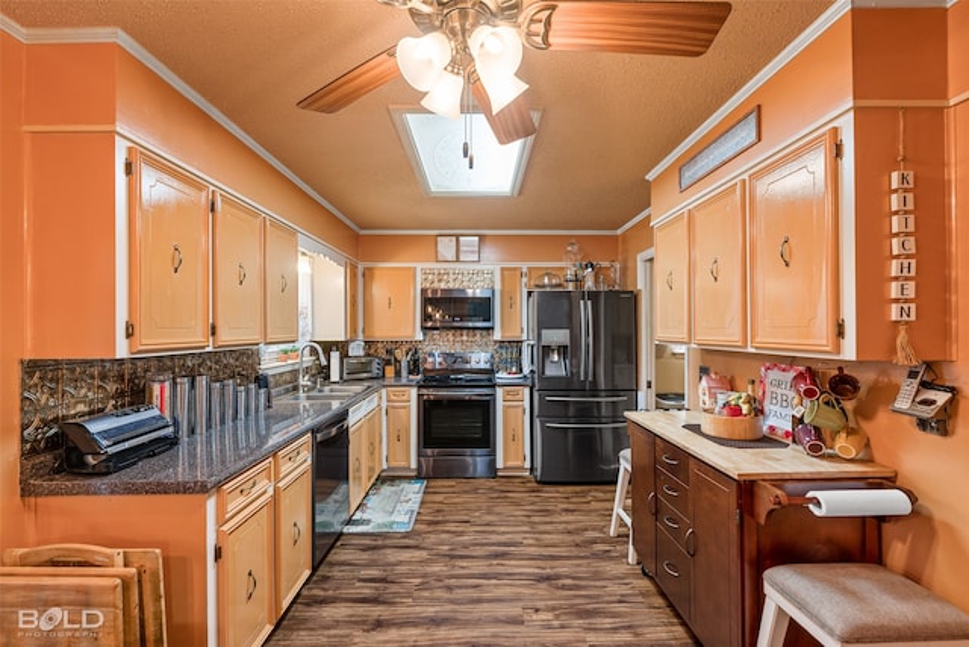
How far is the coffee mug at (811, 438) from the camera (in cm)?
175.2
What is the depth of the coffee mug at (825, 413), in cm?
168.8
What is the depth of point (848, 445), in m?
1.661
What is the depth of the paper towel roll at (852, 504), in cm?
139.7
